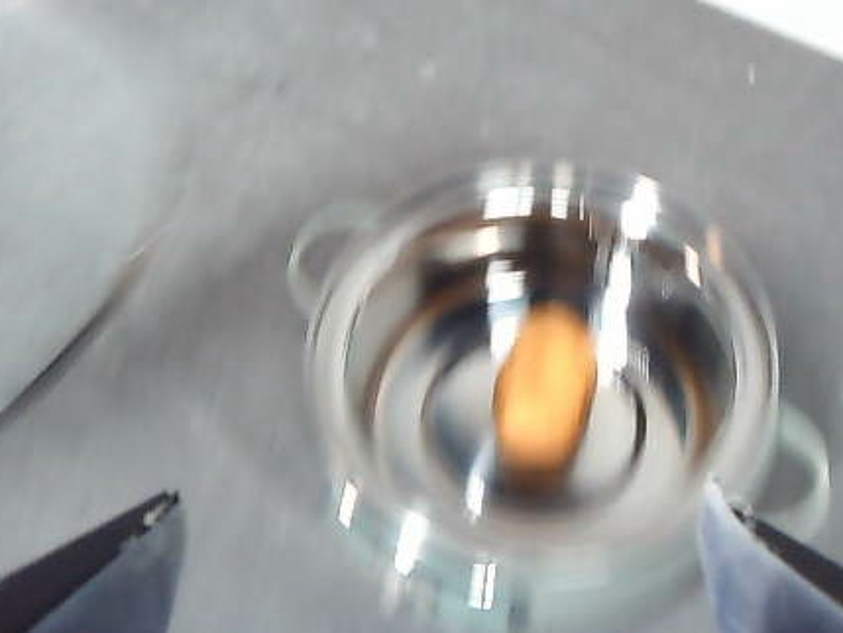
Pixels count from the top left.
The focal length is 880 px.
- the potato @ (543, 392) depth estimate: 48.1 cm.
- the potato @ (543, 392) lateral side: Right.
